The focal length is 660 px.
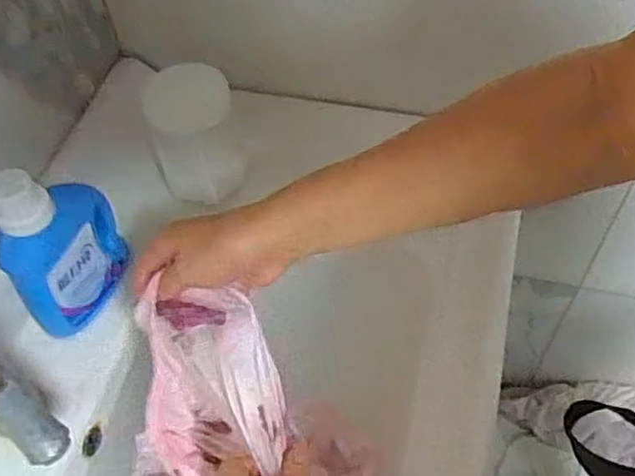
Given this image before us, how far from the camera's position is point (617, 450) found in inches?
42.44

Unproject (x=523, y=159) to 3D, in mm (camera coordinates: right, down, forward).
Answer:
(123, -47, 397)

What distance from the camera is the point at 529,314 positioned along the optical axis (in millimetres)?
1019

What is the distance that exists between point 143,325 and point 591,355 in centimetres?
82.8

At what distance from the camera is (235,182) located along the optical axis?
2.432 ft

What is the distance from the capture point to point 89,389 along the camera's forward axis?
2.023 feet

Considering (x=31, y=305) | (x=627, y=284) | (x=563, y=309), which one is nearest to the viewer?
(x=31, y=305)

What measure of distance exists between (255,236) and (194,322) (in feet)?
0.30

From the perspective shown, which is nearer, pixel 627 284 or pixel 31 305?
pixel 31 305

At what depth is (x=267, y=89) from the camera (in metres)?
0.78

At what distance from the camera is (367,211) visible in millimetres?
424

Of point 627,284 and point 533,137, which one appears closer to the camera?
point 533,137

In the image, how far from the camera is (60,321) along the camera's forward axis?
62.1 centimetres

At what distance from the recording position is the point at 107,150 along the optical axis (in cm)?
74.7

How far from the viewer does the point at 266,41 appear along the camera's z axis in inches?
28.79

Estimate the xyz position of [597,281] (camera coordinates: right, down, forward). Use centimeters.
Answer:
(38.8, 6.1, 92.0)

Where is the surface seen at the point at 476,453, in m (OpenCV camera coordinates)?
(0.138, 0.188, 0.576)

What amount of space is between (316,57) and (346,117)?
8.1 centimetres

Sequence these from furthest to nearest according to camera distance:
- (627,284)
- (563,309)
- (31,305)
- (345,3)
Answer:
(563,309) > (627,284) > (345,3) > (31,305)

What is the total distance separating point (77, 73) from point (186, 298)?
1.178ft

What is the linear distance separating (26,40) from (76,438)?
0.37 metres

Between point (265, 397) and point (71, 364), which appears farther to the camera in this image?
point (71, 364)

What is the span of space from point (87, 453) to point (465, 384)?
35.5cm
